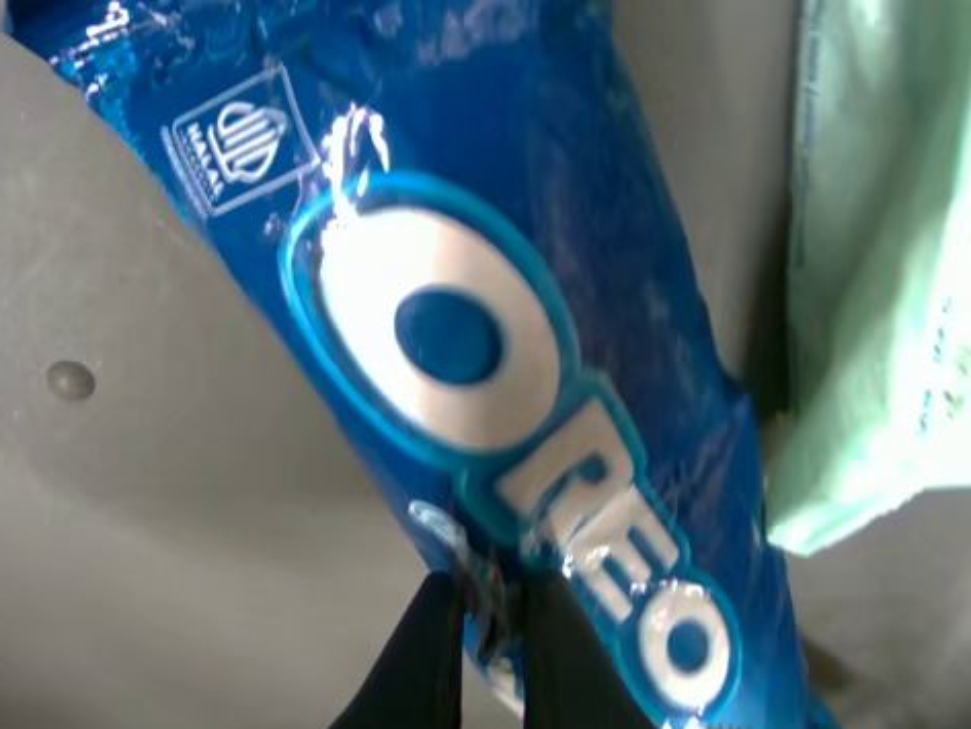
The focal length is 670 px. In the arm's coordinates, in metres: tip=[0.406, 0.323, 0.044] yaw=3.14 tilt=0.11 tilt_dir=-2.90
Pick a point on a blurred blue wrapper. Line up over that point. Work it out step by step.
Blurred blue wrapper: at (501, 411)
Going straight down, the gripper lands at: (462, 510)
Offset right in the image ≈ 0.002 m
Offset up in the image ≈ 0.035 m
Image right, in the arm's axes = (cos(yaw), sin(yaw)) = (cos(3.14), sin(3.14)) = (-1.000, 0.002)
Image up, in the arm's axes = (-sin(yaw), cos(yaw)) = (-0.002, -1.000)
Move = offset right × image right + offset up × image up = 0.002 × (-1.000, 0.002) + 0.035 × (-0.002, -1.000) = (-0.002, -0.035) m
Target = tip + move = (0.406, 0.323) + (-0.002, -0.035) = (0.404, 0.288) m
Distance to move = √((-0.002)² + (-0.035)²) = 0.035 m
Lined up already (within 0.02 m)? 0.035 ≥ 0.02, so no
